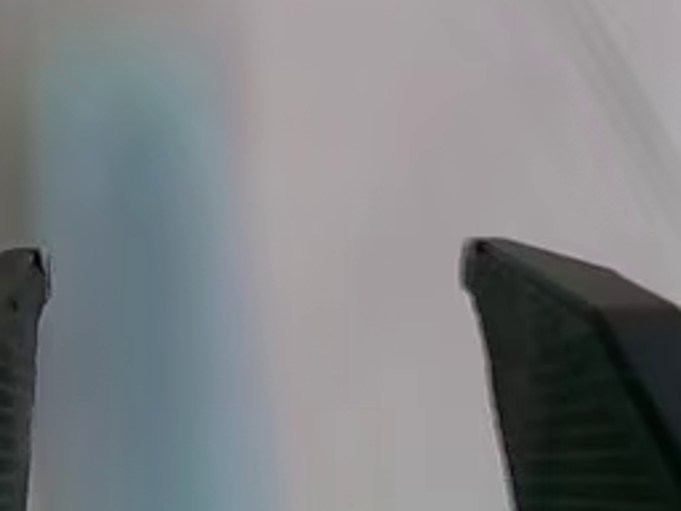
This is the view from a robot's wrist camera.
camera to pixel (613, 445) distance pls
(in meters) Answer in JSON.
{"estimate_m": 0.073}
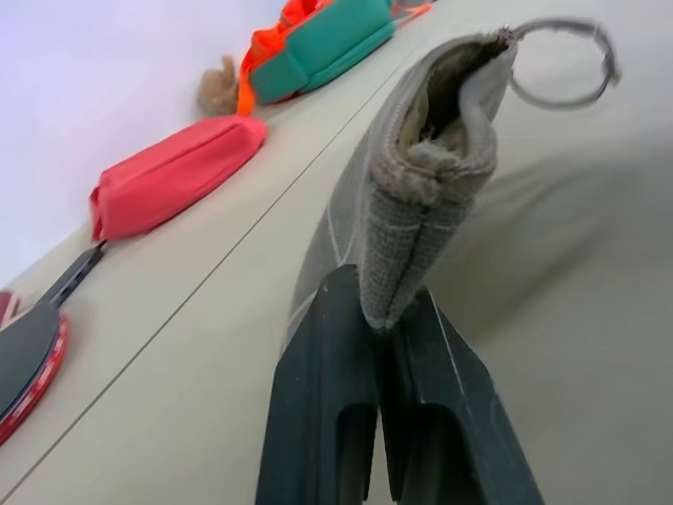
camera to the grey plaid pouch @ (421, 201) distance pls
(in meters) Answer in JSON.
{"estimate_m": 0.056}
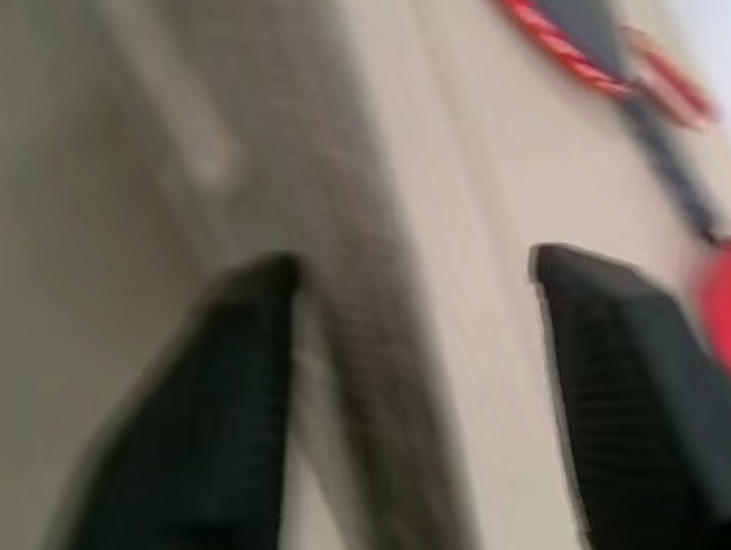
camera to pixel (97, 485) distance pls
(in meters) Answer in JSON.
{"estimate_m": 0.064}
